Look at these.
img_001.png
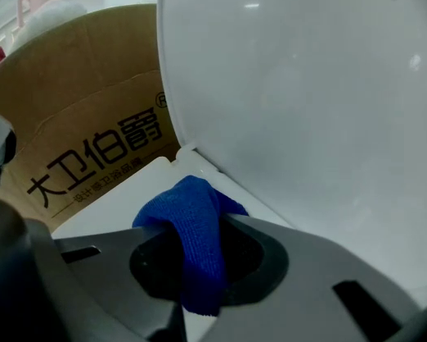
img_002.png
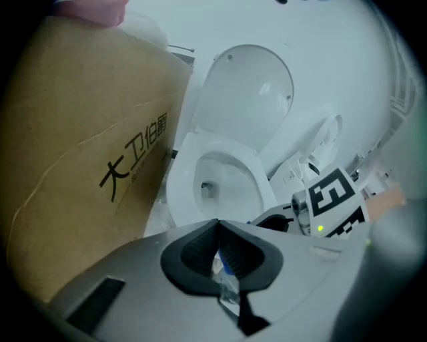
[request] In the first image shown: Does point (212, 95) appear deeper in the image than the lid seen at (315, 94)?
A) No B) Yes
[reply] B
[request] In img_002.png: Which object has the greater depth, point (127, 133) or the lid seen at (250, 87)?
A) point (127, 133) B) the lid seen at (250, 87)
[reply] B
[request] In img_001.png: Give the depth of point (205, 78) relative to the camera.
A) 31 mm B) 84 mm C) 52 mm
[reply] B
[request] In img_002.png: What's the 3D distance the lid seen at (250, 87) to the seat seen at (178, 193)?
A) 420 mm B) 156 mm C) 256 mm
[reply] A
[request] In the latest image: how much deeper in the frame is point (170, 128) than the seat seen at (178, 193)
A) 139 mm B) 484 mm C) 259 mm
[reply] C
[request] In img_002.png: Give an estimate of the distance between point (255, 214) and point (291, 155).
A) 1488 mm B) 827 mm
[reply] B
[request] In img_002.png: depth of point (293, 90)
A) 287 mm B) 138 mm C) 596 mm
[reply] A
